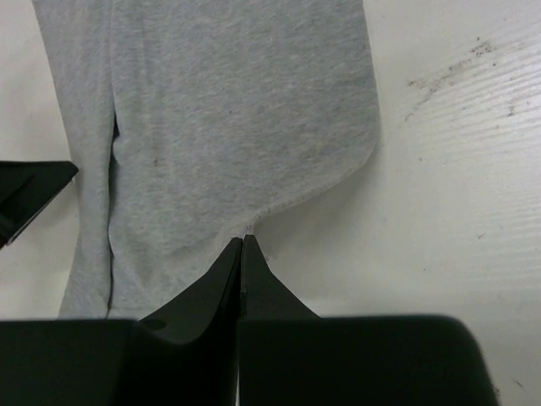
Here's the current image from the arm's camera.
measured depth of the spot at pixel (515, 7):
19.4 cm
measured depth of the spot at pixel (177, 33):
31.1 cm
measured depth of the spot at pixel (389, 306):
22.6 cm
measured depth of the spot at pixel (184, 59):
30.6 cm
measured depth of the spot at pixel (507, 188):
19.7 cm
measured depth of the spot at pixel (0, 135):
46.6 cm
